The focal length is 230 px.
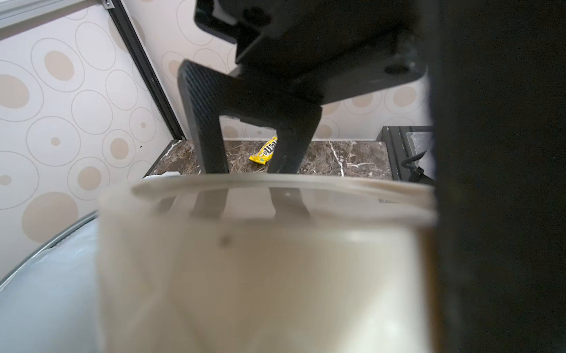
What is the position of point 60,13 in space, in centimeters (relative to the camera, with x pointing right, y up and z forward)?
(-49.9, 34.3, 50.0)

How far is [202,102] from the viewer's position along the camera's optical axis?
90mm

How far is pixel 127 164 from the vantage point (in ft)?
2.255

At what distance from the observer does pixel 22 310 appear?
201mm

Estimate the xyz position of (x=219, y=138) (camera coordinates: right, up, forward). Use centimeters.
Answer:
(-2.6, 1.5, 9.4)

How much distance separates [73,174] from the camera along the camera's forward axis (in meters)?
0.549

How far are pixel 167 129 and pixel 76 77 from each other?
31.1cm

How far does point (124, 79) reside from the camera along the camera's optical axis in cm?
66.1

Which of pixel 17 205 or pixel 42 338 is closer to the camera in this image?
pixel 42 338

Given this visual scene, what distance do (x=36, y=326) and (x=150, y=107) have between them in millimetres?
680

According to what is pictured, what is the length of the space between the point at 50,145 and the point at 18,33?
0.210 metres

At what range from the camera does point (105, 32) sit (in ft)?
1.961

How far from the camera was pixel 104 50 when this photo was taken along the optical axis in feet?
1.964

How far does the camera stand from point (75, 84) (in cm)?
53.9

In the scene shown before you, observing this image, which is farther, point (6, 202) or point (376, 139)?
point (376, 139)

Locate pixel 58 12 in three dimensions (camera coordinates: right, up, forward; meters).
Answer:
(-0.500, 0.342, 0.495)

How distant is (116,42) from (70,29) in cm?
11.5

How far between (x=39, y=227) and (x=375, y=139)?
890 mm

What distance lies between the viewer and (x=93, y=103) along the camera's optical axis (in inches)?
22.88

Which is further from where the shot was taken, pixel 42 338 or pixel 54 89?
pixel 54 89

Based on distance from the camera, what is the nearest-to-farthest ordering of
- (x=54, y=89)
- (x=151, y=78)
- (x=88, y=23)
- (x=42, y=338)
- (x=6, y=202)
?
(x=42, y=338), (x=6, y=202), (x=54, y=89), (x=88, y=23), (x=151, y=78)

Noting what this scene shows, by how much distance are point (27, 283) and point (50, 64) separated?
51.1 centimetres

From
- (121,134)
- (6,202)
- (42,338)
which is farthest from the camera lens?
(121,134)
